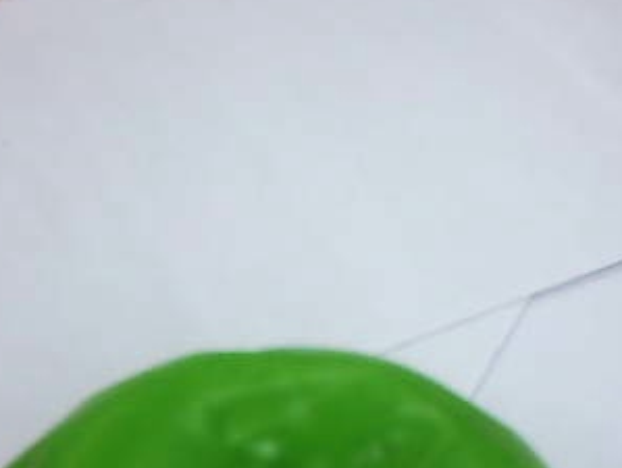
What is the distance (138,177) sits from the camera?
31.4 cm

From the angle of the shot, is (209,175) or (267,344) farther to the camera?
(209,175)

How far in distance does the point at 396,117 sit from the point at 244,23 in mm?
86

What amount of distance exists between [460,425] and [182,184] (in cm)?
21.9

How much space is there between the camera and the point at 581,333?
0.864 ft

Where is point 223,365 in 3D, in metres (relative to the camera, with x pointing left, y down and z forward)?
(0.010, 0.015, 0.108)

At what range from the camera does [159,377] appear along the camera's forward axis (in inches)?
4.18

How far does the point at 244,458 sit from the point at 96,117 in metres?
0.259

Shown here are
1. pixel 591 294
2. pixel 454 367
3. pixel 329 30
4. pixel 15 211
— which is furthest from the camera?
pixel 329 30

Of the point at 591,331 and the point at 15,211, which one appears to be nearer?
the point at 591,331

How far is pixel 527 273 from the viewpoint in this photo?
28.1 centimetres

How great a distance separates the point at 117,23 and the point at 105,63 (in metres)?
0.029

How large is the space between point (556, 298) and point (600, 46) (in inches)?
5.78

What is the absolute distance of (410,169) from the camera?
1.047ft

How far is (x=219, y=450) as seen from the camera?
0.318 feet

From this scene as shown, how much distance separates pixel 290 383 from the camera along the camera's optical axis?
0.348 ft

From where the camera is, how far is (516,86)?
35.8 cm

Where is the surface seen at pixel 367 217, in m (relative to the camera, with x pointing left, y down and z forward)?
(-0.018, -0.005, 0.300)

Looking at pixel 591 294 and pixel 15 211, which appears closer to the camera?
pixel 591 294

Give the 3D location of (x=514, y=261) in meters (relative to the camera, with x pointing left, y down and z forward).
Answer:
(-0.062, 0.008, 0.285)

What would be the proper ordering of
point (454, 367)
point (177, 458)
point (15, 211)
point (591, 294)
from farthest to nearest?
point (15, 211), point (591, 294), point (454, 367), point (177, 458)

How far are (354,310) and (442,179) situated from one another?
68 millimetres

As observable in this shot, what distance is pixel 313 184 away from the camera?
0.313 metres
